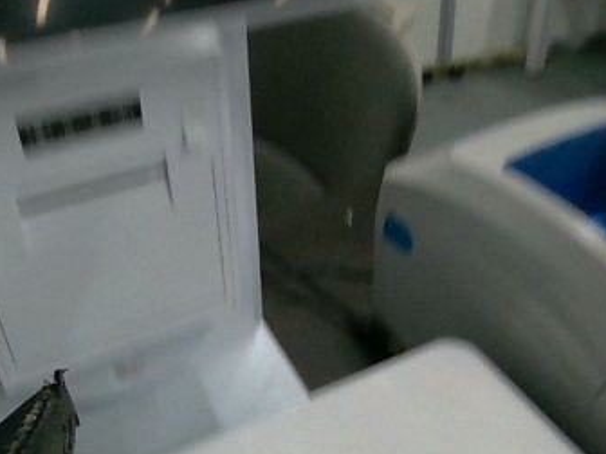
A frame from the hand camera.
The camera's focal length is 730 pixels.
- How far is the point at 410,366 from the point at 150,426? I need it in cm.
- Roughly 14.0 cm.
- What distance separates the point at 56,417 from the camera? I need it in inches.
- Around 3.6 in.
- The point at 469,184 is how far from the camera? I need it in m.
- Roughly 0.417 m from the viewpoint.
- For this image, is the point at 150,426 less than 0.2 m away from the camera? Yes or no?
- no
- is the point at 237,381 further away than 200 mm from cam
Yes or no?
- yes
